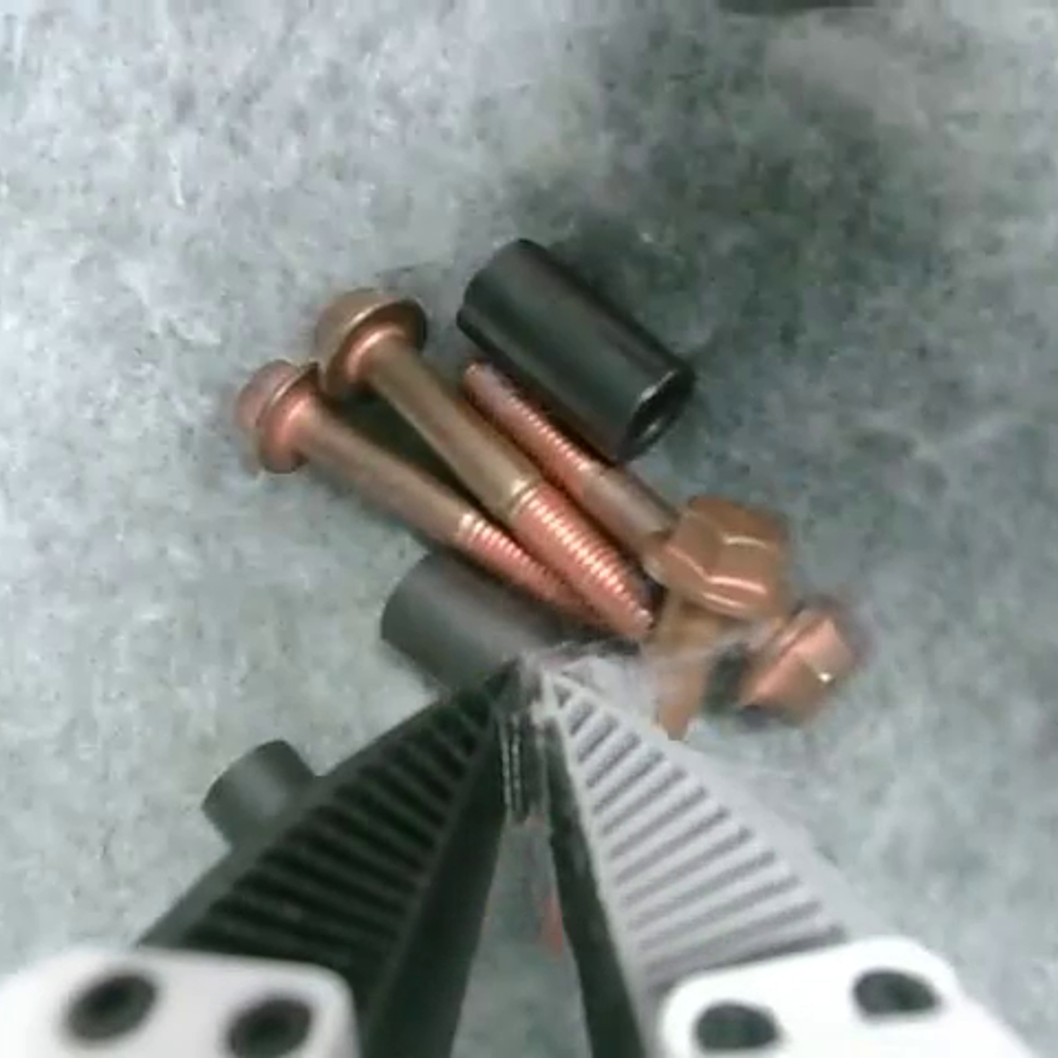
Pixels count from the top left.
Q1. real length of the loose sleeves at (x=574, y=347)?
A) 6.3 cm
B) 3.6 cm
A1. B)

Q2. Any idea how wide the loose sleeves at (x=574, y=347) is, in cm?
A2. 1.7 cm.

